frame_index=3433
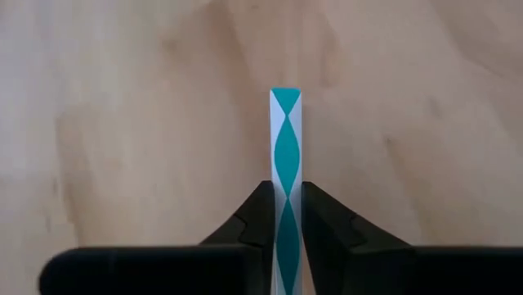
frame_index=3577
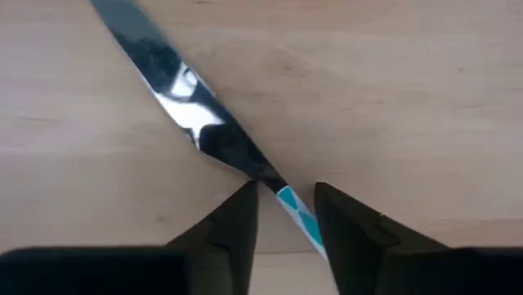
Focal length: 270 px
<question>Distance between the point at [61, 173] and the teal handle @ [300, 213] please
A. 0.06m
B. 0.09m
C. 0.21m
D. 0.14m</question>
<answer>B. 0.09m</answer>
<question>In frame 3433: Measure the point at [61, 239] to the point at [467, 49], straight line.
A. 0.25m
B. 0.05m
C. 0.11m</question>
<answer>A. 0.25m</answer>
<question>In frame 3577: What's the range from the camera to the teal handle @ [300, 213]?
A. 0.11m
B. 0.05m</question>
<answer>A. 0.11m</answer>
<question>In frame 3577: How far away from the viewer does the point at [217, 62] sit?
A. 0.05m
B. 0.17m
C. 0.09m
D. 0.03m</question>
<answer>C. 0.09m</answer>
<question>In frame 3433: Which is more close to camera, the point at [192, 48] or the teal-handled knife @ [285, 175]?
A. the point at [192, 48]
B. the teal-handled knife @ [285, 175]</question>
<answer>B. the teal-handled knife @ [285, 175]</answer>
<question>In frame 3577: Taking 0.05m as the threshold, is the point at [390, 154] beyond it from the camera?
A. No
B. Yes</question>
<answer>B. Yes</answer>
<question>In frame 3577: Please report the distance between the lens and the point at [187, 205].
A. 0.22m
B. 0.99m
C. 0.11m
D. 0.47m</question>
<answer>C. 0.11m</answer>
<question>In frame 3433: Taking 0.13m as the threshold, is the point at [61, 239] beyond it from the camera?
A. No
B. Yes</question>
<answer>B. Yes</answer>
